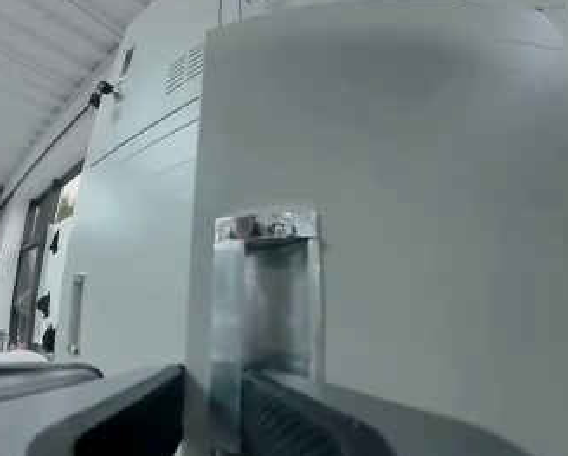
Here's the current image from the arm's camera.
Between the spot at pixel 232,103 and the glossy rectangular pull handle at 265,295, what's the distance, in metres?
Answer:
0.103 m.
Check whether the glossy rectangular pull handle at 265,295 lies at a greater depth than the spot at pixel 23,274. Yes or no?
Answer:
No.
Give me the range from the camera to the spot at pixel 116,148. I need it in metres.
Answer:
0.305 m.
